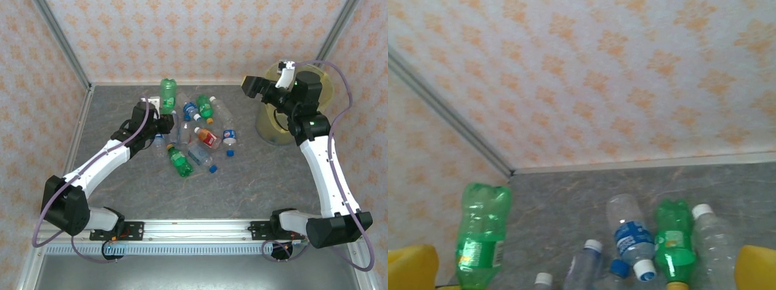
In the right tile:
How far would my fingertips travel in a straight line to get to the green plastic bottle located at x=481, y=234 (centimetres)?
Answer: My estimate: 30.3 cm.
